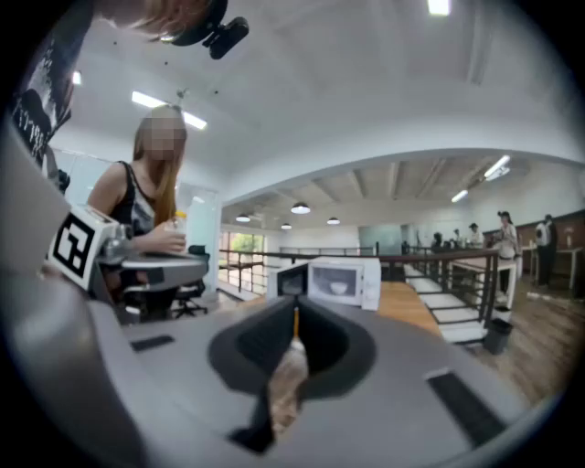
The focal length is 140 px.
(1) Compared with the microwave, is pixel x=253, y=143 closer to the camera? Format: JSON
Solution: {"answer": false}
